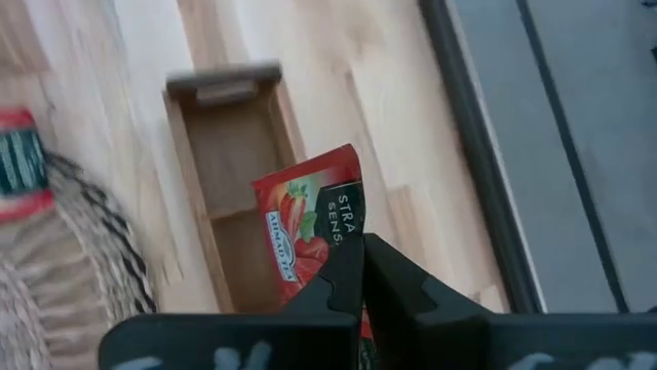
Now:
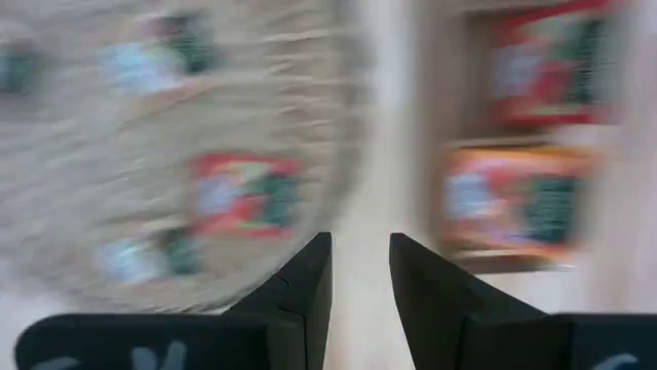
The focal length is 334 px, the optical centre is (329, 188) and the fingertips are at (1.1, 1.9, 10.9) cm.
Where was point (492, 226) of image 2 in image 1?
out of view
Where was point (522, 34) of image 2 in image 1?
[273, 201]
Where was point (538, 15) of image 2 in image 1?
[285, 177]
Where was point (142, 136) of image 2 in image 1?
out of view
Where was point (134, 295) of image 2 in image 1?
out of view
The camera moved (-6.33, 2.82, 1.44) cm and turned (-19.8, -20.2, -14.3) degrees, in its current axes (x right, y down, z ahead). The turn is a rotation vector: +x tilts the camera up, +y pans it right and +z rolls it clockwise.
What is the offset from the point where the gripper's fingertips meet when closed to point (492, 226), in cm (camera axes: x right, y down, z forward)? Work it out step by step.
Same point in image 1: out of view, so can't triangulate
Depth: about 21.2 cm
Right of the camera = (x - centre x) * depth / focal length = (492 - 329) * 21.2 / 334 = 10.3 cm
Down from the camera = (y - centre y) * depth / focal length = (226 - 188) * 21.2 / 334 = 2.4 cm
Offset = (right, down, depth) - fingertips = (10.3, 2.4, 21.2) - (1.1, 1.9, 10.9) = (9.2, 0.5, 10.3) cm
Between the fingers? no
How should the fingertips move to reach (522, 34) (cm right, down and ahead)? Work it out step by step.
Same point in image 1: (273, 201)
Lens distortion: small
With the camera's turn undone = (273, 201) rotated by (19.8, 20.2, 14.3) degrees = (406, 82)
Parallax in x = 406 - 522 = -116 px
Pixels from centre = 406 - 329 = 77 px
Depth = (focal length * move right - pixels from centre * move ahead) / parallax = (334 * (-6.33) - 77 * 1.44) / (-116) = (-2114.22 - 110.88) / (-116) = -2225.1 / (-116) = 19.2 cm
Right of the camera: about 11.3 cm
Down from the camera: about -8.9 cm
Offset = (right, down, depth) - fingertips = (11.3, -8.9, 19.2) - (1.1, 1.9, 10.9) = (10.2, -10.8, 8.3) cm
Between the fingers? no
